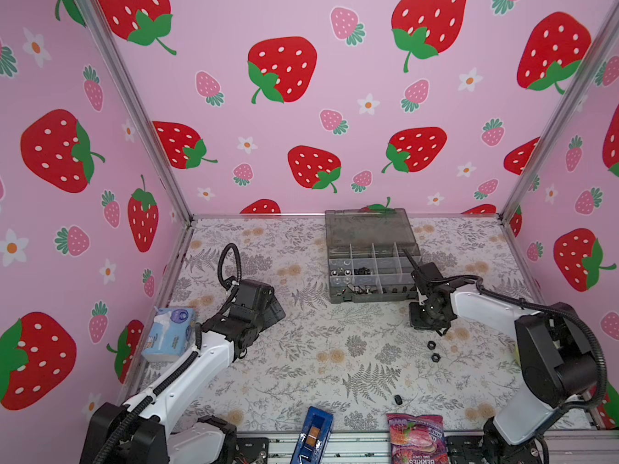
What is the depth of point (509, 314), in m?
0.542
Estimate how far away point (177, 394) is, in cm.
46.8
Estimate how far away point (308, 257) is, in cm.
112.3
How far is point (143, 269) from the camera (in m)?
0.999
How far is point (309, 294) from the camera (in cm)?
102.5
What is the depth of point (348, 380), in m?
0.867
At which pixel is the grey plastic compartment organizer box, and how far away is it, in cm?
(371, 253), 112.3 cm
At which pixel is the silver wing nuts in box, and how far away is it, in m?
(358, 290), 1.020 m
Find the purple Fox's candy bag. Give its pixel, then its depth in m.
(418, 453), 0.735 m
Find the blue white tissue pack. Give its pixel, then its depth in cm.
(167, 336), 86.7 cm
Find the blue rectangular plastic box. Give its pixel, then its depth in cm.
(314, 435), 71.4 cm
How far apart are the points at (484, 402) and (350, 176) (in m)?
0.771
